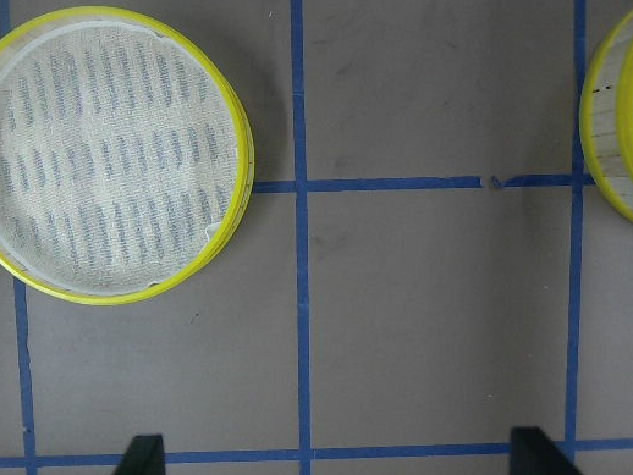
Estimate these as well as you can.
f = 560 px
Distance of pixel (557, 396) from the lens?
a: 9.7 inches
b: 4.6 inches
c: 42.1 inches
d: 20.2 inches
d
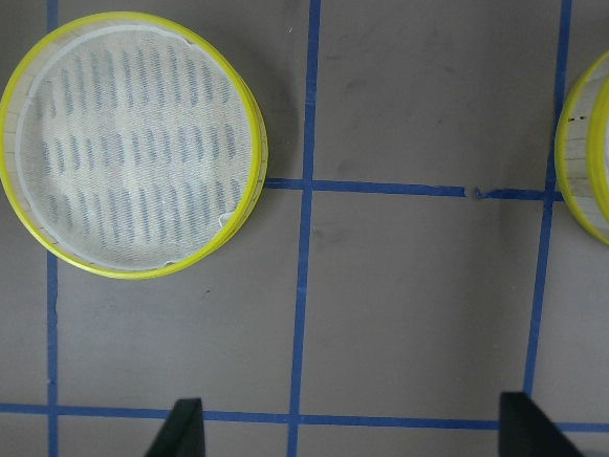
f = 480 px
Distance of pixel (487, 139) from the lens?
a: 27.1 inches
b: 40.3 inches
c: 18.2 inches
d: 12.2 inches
c
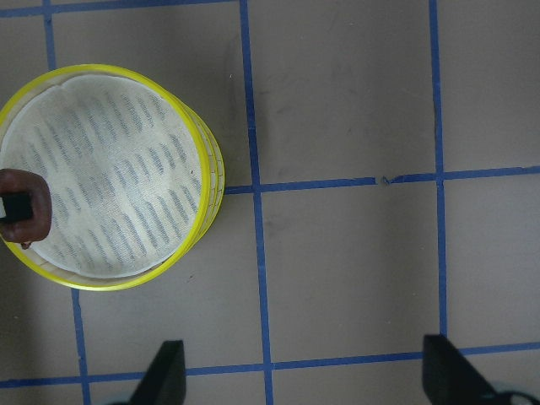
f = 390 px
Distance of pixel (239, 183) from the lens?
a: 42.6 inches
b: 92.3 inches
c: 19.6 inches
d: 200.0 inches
c
